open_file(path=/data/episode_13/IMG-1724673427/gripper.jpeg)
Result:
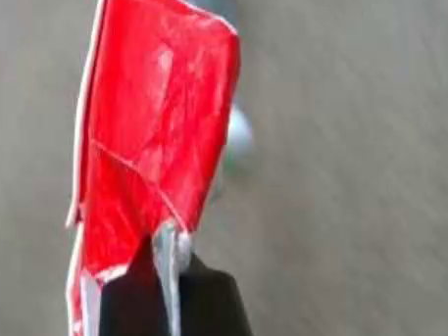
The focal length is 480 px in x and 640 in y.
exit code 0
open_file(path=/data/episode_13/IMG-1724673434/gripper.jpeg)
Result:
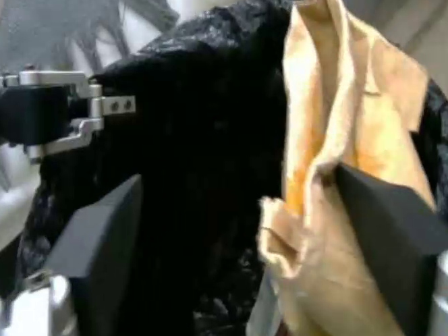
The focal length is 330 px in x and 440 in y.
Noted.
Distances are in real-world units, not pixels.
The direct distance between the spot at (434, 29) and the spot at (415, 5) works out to 17.2 centimeters.
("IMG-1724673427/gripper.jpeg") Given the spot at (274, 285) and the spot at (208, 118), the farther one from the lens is the spot at (274, 285).
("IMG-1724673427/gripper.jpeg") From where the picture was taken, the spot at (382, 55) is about 37.8 centimeters away.
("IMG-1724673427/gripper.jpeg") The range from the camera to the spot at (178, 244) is 12.5 centimeters.
